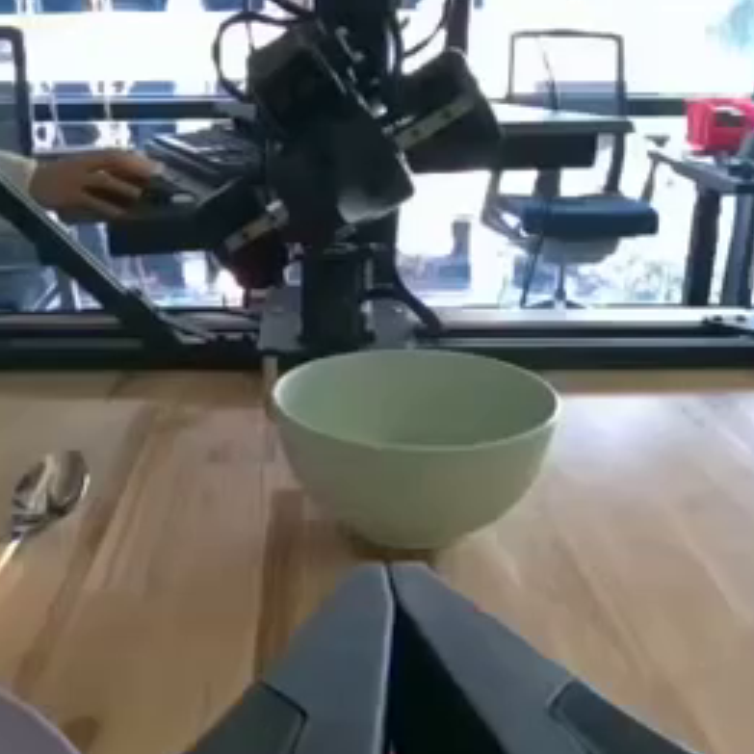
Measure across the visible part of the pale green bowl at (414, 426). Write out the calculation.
Real size ≈ 12.8 cm
Edge pixels: (284, 449), (544, 449)
Apparent size = 544 - 284 = 260 px
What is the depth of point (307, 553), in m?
0.500
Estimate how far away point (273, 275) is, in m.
0.609
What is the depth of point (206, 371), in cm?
77.5
